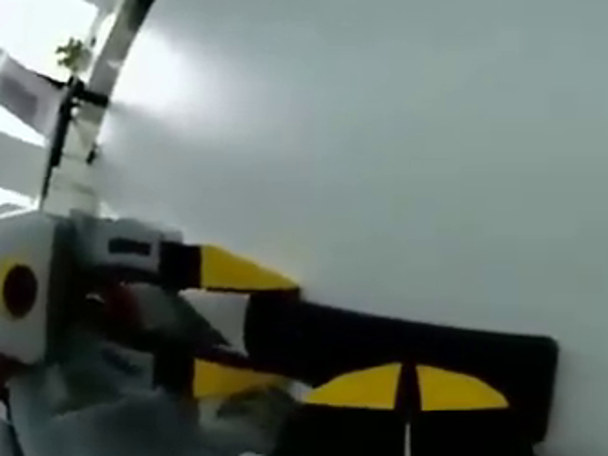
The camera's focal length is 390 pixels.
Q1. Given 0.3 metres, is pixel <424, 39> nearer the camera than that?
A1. yes

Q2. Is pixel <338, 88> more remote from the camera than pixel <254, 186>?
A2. no

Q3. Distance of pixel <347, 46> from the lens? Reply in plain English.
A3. Estimated at 0.202 metres.

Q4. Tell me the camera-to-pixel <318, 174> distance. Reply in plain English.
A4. Around 0.199 metres.

